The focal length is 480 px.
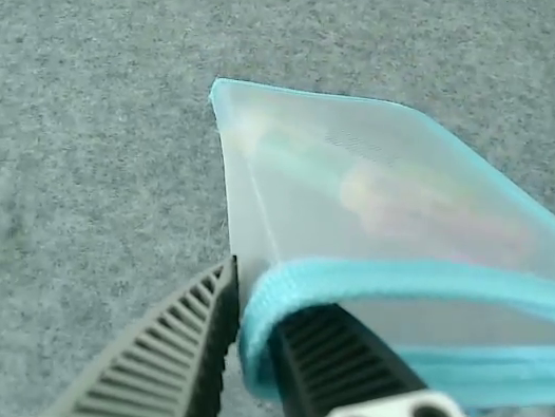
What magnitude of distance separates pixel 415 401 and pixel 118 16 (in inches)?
12.36

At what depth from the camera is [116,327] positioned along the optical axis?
0.777ft

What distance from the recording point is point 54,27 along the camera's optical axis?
0.309 meters

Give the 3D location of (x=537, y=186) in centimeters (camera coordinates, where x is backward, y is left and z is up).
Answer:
(-28.8, -16.0, 1.4)

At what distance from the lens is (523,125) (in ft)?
1.006

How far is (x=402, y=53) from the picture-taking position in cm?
32.4

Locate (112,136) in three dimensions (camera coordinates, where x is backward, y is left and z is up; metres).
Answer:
(-0.281, 0.095, 0.042)

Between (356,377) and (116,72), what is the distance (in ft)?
0.883

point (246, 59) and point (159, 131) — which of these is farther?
point (246, 59)

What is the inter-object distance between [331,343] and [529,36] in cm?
33.7

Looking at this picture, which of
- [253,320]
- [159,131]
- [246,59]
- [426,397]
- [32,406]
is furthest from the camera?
[246,59]

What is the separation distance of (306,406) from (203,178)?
0.680 ft

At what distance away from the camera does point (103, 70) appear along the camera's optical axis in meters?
0.299

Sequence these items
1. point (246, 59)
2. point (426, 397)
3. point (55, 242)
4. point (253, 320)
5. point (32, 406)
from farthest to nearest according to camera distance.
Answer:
point (246, 59) → point (55, 242) → point (32, 406) → point (253, 320) → point (426, 397)

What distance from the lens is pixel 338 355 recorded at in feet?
0.291

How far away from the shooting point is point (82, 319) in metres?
0.238

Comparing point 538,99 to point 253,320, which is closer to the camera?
point 253,320

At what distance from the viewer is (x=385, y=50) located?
0.324m

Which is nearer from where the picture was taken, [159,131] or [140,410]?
[140,410]

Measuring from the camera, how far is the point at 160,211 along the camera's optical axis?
26.4 cm

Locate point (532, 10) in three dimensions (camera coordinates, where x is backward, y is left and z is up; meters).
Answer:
(-0.351, -0.191, 0.149)
